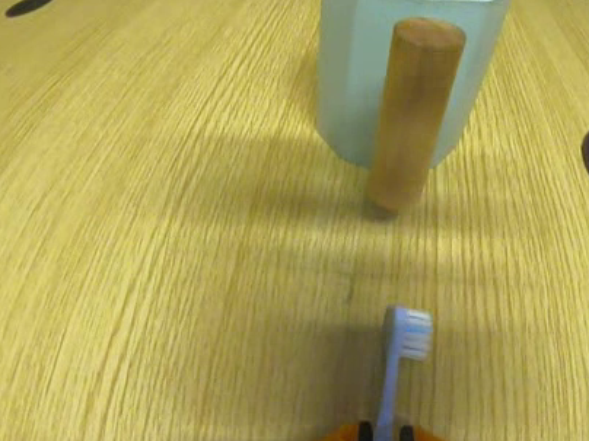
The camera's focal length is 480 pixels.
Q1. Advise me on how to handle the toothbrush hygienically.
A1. Hold it by the handle and avoid touching the bristles.

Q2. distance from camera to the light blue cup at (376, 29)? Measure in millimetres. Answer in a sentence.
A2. From the viewpoint of this photo, the light blue cup at (376, 29) is 165 millimeters away.

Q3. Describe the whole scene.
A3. A light blue container stands on a wood-grain surface with a brown wooden rod in front of it. Nearer the camera, a pale blue toothbrush with white and blue bristles extends up from the bottom edge, where orange parts of the gripper are just visible.

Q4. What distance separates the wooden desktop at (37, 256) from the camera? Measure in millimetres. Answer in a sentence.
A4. The z-distance from the camera to the wooden desktop at (37, 256) is 200 millimeters.

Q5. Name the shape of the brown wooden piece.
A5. A cylinder

